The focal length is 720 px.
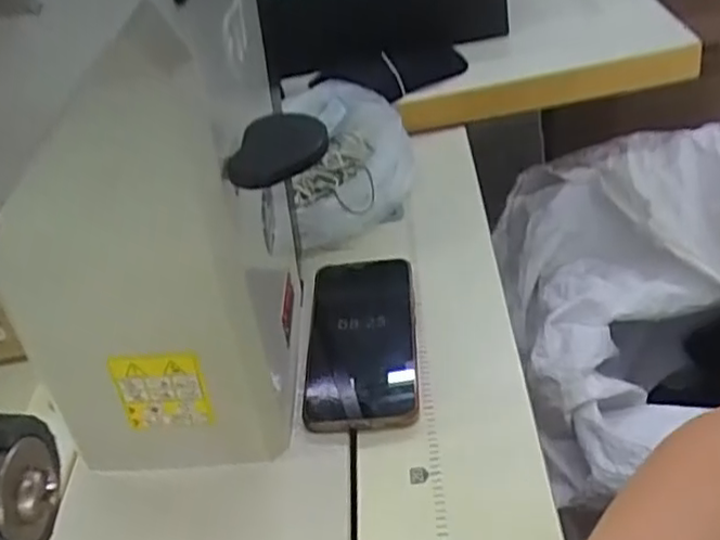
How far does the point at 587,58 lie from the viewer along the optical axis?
1.14 meters

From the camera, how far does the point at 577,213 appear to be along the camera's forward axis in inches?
31.76

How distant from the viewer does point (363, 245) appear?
1.905 ft

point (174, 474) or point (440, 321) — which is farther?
point (440, 321)

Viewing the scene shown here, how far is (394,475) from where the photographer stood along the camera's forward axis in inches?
17.23

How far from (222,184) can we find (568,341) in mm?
434

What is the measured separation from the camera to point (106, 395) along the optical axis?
404 millimetres

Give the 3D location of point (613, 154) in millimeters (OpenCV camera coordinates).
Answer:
(290, -132, 826)

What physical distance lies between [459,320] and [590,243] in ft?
1.05

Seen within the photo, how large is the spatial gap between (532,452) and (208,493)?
0.20 metres

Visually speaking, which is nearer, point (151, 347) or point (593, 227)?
point (151, 347)

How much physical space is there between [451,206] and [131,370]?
325mm

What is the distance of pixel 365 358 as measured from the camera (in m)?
0.52

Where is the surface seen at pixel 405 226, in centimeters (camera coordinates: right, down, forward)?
(3.8, -3.7, 60.5)

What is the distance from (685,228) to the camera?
2.488 ft

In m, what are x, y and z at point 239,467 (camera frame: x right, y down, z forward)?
(-0.075, 0.123, 0.447)

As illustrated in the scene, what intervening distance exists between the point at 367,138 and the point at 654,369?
0.49 meters

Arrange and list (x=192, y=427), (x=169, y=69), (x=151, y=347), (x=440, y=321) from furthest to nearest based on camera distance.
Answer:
(x=440, y=321) → (x=192, y=427) → (x=151, y=347) → (x=169, y=69)

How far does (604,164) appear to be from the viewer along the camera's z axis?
32.57 inches

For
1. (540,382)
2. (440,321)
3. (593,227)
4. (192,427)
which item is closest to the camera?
(192,427)

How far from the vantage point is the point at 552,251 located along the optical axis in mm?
794

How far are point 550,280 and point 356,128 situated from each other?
0.862ft

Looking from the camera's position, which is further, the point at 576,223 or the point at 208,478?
the point at 576,223
